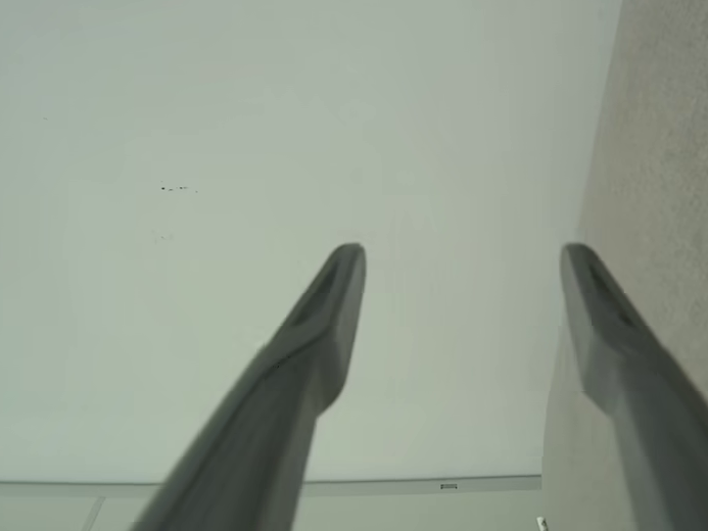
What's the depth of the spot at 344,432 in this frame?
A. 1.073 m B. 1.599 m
A
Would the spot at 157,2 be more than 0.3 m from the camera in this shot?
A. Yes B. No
A
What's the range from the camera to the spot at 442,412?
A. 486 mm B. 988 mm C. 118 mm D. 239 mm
B
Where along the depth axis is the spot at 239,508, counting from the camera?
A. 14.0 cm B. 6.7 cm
B
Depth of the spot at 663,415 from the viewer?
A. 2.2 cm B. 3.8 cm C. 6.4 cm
C
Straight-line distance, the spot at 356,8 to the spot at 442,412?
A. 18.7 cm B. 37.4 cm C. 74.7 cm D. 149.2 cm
C
